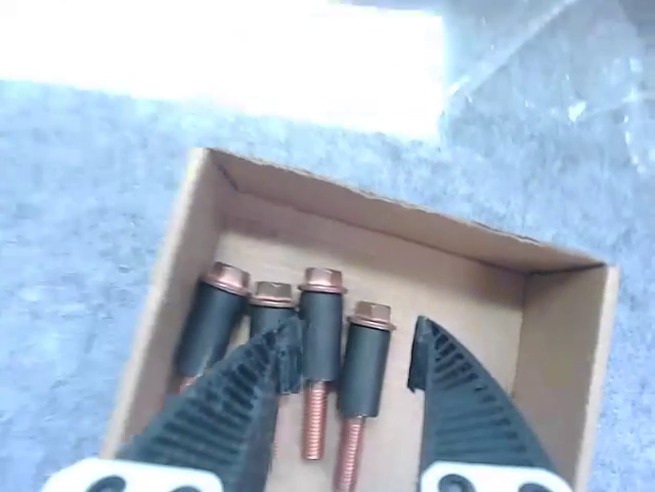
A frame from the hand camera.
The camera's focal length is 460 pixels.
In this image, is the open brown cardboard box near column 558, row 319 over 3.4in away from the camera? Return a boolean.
true
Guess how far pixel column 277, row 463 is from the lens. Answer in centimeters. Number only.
18.9
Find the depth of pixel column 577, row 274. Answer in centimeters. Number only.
18.0
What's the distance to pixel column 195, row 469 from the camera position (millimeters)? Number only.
76
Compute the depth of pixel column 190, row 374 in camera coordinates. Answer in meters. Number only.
0.173
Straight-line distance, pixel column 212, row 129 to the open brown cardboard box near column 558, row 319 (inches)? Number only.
6.5
